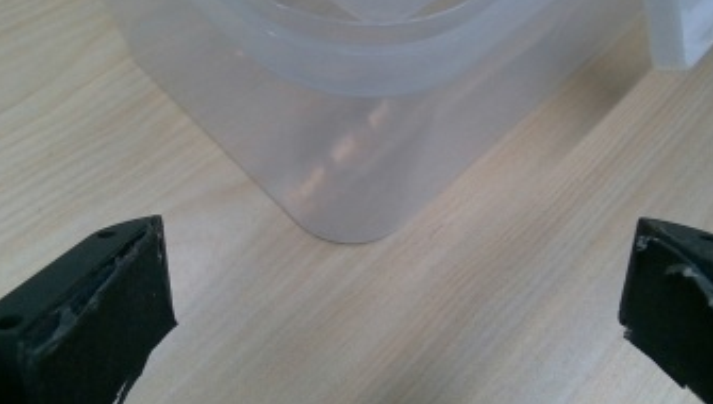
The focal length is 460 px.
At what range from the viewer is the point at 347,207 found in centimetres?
16.1

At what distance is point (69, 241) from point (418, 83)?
0.152m

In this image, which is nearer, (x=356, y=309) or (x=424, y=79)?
(x=424, y=79)

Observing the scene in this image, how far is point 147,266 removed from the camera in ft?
0.264

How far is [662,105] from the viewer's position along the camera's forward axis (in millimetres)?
224

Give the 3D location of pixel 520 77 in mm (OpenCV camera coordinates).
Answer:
(64, -48, 180)

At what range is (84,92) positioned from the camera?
0.702 ft

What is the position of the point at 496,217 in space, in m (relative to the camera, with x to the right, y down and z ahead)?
(0.057, 0.007, 0.189)

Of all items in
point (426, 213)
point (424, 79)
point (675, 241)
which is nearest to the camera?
point (675, 241)

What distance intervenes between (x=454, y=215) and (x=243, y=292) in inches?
3.47

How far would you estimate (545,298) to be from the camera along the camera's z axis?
0.172 m

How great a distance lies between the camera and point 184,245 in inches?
7.00

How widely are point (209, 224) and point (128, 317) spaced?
0.109m

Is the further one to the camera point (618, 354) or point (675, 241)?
point (618, 354)

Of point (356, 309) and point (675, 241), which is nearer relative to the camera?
point (675, 241)

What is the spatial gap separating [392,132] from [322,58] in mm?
45

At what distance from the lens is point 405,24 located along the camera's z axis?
0.316 ft

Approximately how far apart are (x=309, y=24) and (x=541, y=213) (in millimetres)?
136

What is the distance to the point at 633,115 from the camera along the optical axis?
220 millimetres

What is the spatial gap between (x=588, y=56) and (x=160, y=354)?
0.236m

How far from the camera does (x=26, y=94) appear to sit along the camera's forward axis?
212 mm

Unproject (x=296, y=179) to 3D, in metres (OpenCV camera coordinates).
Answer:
(-0.021, -0.008, 0.160)

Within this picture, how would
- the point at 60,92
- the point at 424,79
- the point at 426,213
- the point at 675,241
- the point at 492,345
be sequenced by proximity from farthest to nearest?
the point at 60,92
the point at 426,213
the point at 492,345
the point at 424,79
the point at 675,241
